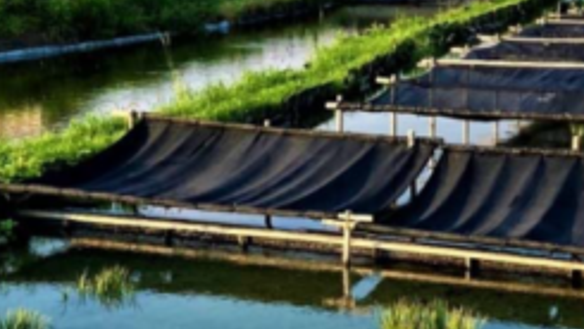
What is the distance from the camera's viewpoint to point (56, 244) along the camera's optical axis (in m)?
12.1

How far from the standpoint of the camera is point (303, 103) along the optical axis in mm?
18330

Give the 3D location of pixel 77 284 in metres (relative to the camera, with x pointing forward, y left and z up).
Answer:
(10.93, 2.00, -1.12)

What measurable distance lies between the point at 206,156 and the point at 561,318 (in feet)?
14.4

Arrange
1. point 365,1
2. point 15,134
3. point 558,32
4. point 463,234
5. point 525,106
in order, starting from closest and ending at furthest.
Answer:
point 463,234
point 525,106
point 15,134
point 558,32
point 365,1

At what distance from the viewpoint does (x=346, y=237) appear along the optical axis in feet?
35.3

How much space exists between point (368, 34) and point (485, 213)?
17567mm

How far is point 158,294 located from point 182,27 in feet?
72.1

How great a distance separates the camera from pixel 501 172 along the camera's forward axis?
11237mm

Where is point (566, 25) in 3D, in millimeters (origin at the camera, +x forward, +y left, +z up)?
(21832, -5107, 2604)

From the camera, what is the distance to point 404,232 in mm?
10526

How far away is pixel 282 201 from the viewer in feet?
37.2

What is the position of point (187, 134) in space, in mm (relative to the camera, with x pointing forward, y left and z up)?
(12974, 1167, 333)

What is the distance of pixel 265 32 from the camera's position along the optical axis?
1327 inches

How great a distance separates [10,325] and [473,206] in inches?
170

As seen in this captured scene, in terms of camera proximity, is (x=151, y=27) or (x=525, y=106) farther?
(x=151, y=27)

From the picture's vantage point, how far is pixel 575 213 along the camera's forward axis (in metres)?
10.6

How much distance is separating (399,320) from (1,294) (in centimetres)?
377

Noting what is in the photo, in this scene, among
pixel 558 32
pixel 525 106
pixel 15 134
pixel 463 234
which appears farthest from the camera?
pixel 558 32

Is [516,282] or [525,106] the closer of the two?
[516,282]

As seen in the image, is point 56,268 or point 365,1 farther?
point 365,1

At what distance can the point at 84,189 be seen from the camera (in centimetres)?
1199

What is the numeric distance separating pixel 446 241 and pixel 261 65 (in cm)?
1581
